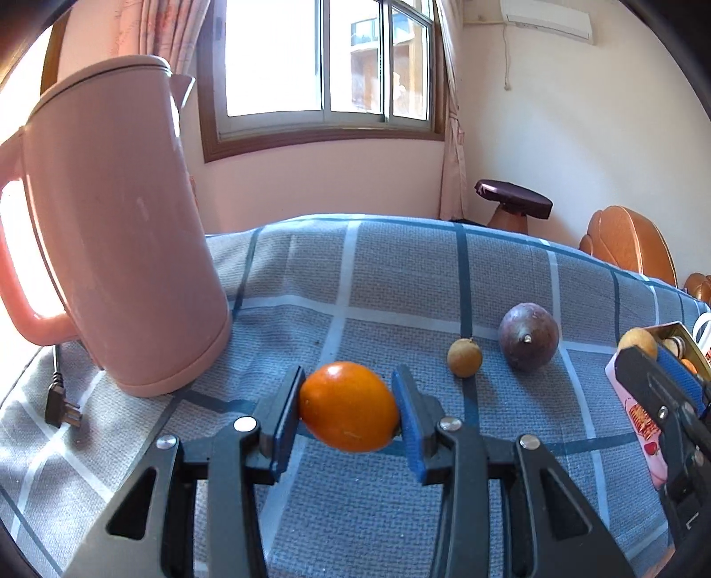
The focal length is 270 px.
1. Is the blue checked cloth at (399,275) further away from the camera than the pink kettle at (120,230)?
Yes
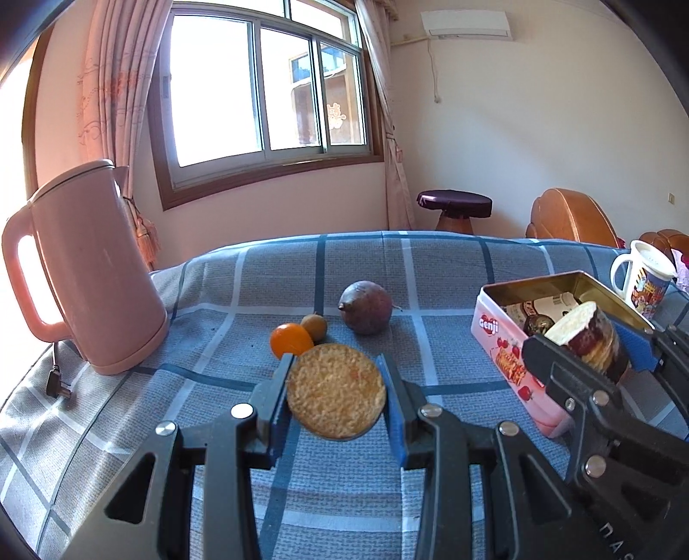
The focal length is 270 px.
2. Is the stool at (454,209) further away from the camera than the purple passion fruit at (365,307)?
Yes
